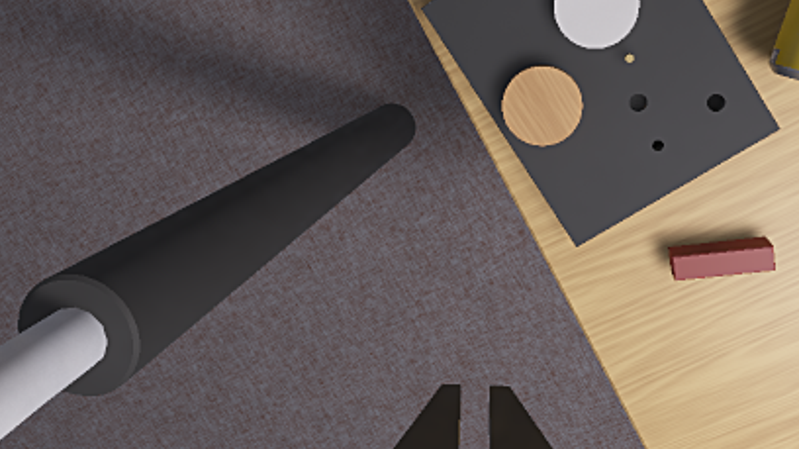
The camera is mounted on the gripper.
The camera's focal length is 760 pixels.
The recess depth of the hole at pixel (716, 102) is 0.01 metres.
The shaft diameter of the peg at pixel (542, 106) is 0.05 metres.
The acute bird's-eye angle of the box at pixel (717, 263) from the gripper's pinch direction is 10°.
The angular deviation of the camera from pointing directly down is 20°.
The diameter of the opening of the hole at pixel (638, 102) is 0.01 metres.
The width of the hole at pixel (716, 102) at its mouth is 0.01 metres.
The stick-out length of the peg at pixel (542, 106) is 0.01 metres.
